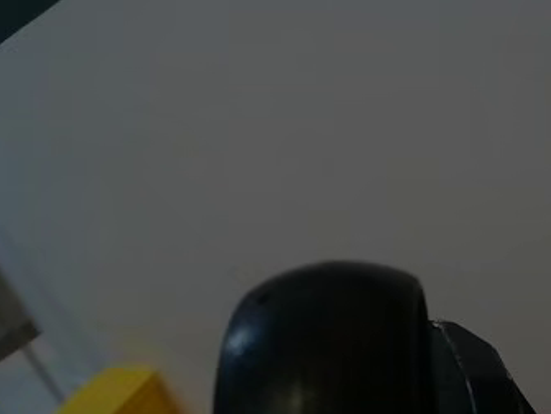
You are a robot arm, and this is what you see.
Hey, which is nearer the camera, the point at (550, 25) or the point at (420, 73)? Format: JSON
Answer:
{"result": "point at (550, 25)"}
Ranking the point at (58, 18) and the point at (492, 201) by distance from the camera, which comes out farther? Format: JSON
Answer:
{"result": "point at (58, 18)"}
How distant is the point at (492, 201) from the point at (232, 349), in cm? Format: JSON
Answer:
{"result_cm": 38.5}
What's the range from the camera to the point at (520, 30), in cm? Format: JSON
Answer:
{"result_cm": 36.0}
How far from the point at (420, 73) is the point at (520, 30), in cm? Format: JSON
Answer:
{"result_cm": 7.8}
